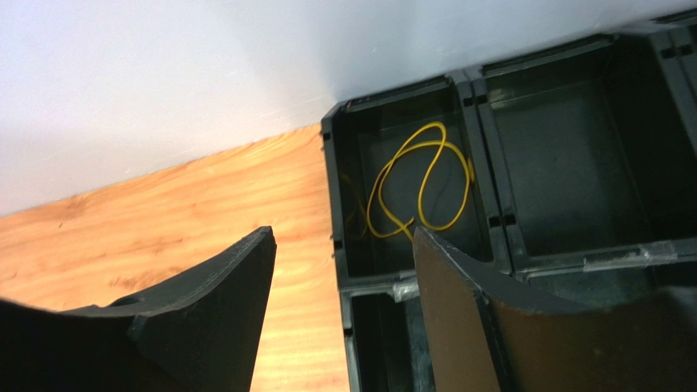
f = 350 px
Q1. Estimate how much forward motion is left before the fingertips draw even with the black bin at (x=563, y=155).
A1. That'd be 135 millimetres.

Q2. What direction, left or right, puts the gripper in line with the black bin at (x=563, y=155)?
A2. Right.

